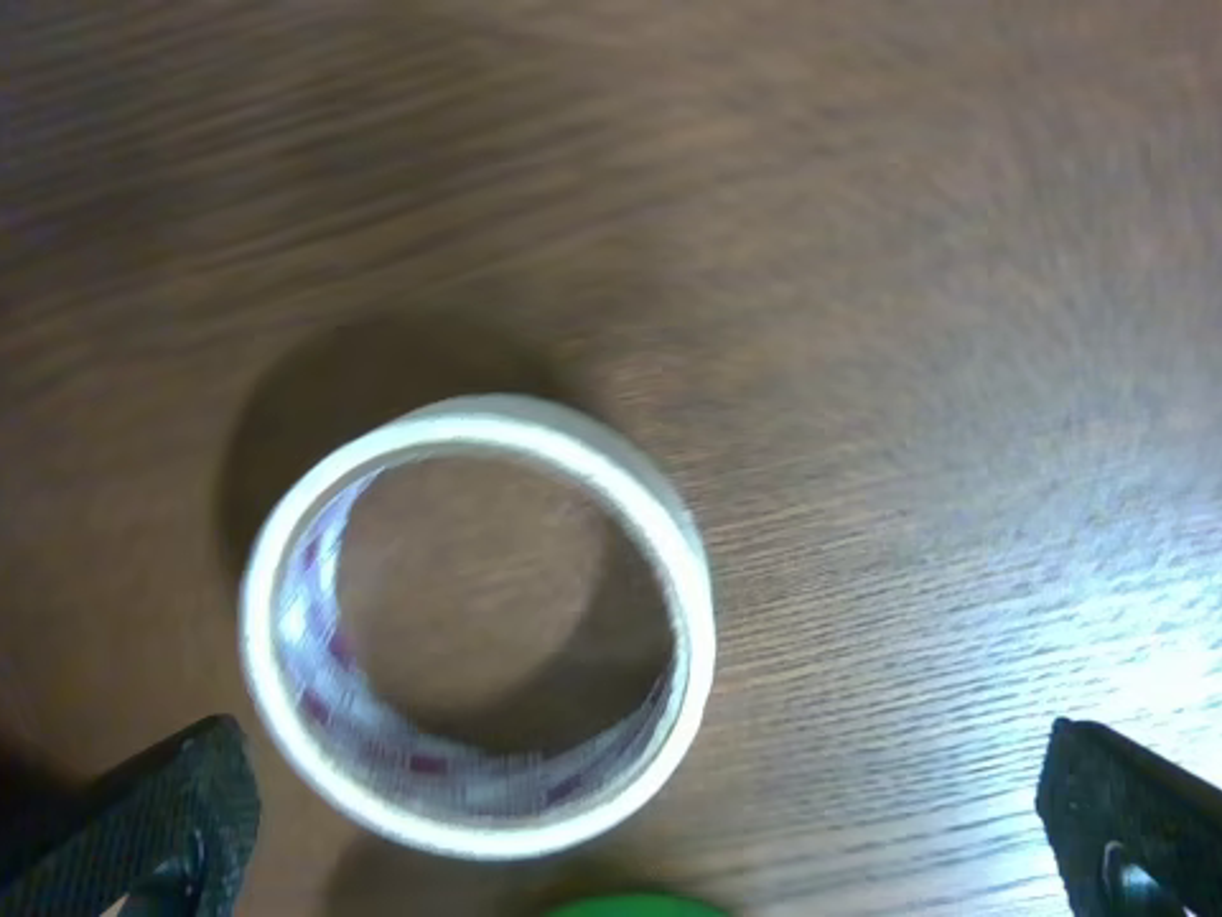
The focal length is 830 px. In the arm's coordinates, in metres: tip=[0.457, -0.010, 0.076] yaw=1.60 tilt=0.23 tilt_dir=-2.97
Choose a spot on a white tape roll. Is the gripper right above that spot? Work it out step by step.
White tape roll: at (454, 801)
Where the gripper would land: (666, 574)
Error right in the picture ≈ -0.045 m
Error up in the picture ≈ -0.054 m
Picture right, in the arm's axes = (cos(yaw), sin(yaw)) = (cos(1.60), sin(1.60)) = (-0.029, 1.000)
Picture up, in the arm's axes = (-sin(yaw), cos(yaw)) = (-1.000, -0.029)
Move = error right * picture right + error up * picture up = -0.045 * (-0.029, 1.000) + (-0.054) * (-1.000, -0.029) = (0.055, -0.043) m
Target = tip + move = (0.457, -0.010) + (0.055, -0.043) = (0.512, -0.053) m
Length of the move = sqrt(0.055^2 + (-0.043)^2) = 0.070 m
Lined up (within 0.02 m)? 0.070 >= 0.02, so no
